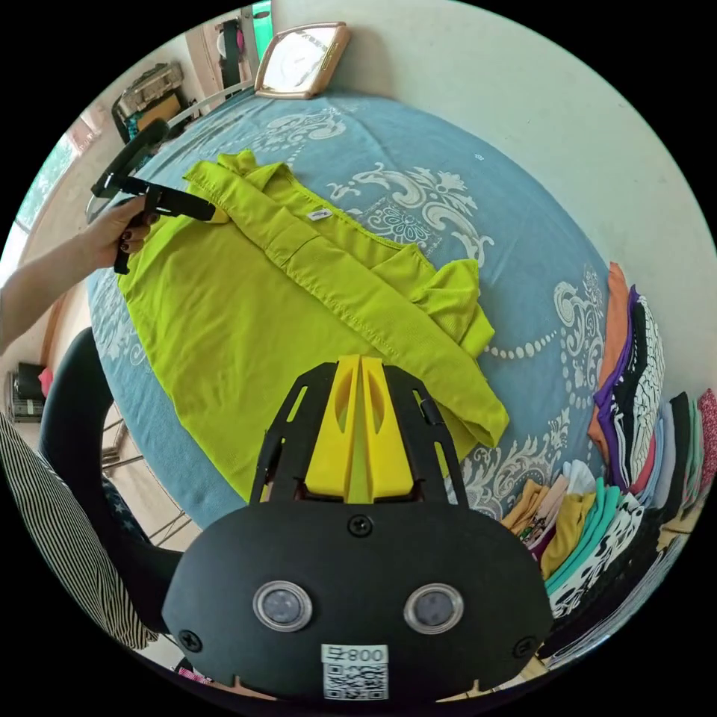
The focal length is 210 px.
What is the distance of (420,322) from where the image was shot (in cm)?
21.3

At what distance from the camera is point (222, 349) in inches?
8.89

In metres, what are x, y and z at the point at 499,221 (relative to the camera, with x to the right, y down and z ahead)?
(0.246, -0.255, 0.271)

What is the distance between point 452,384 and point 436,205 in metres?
0.29

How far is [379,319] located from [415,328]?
1.57 inches

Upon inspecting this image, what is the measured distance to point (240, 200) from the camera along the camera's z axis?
23.7 cm

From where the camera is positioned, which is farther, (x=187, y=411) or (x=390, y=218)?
(x=390, y=218)

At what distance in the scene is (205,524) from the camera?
0.633 feet

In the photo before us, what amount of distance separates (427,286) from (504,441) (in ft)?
0.74

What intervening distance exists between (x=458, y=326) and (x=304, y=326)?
0.17 metres

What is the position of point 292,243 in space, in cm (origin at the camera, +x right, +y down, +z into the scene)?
(-9.1, -16.1, 24.3)

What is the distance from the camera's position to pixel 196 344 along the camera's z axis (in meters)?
0.22

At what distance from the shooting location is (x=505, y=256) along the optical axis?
0.869 ft

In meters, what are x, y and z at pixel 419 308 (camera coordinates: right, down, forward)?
(0.064, -0.061, 0.219)

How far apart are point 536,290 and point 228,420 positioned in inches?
19.38

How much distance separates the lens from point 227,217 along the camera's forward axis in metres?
0.24

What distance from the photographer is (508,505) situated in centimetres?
22.1

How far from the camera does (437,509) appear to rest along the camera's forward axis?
4.8 centimetres

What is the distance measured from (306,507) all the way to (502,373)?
28.4cm

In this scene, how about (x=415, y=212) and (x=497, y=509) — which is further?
(x=415, y=212)
